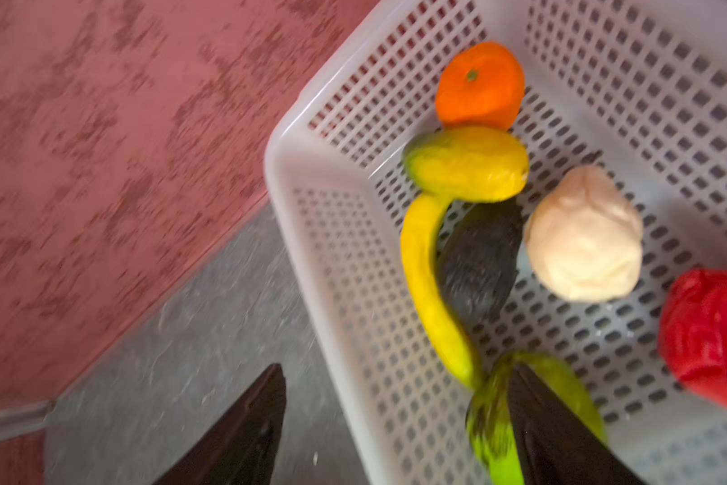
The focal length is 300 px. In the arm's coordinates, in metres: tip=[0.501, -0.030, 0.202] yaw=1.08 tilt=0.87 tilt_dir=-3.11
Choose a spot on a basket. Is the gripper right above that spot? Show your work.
Basket: pixel (666, 81)
Going straight down, the gripper lands at: (501, 326)
Offset right in the image ~ 0.112 m
Offset up in the image ~ 0.128 m
Image right, in the arm's axes = (cos(yaw), sin(yaw)) = (cos(1.08), sin(1.08)) = (0.471, 0.882)
Image up, in the arm's axes = (-sin(yaw), cos(yaw)) = (-0.882, 0.471)
Move = offset right * image right + offset up * image up = 0.112 * (0.471, 0.882) + 0.128 * (-0.882, 0.471) = (-0.060, 0.159) m
New position = tip + move = (0.501, -0.030) + (-0.060, 0.159) = (0.441, 0.129) m
Distance to move = sqrt((-0.060)**2 + 0.159**2) = 0.170 m
Lined up (within 0.02 m)? 0.170 >= 0.02, so no
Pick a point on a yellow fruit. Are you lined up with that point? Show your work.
Yellow fruit: pixel (468, 164)
Going straight down, the gripper lands at: (501, 326)
Offset right in the image ~ 0.001 m
Offset up in the image ~ 0.105 m
Image right, in the arm's axes = (cos(yaw), sin(yaw)) = (cos(1.08), sin(1.08)) = (0.471, 0.882)
Image up, in the arm's axes = (-sin(yaw), cos(yaw)) = (-0.882, 0.471)
Move = offset right * image right + offset up * image up = 0.001 * (0.471, 0.882) + 0.105 * (-0.882, 0.471) = (-0.092, 0.050) m
New position = tip + move = (0.501, -0.030) + (-0.092, 0.050) = (0.409, 0.020) m
Distance to move = sqrt((-0.092)**2 + 0.050**2) = 0.105 m
Lined up (within 0.02 m)? 0.105 >= 0.02, so no
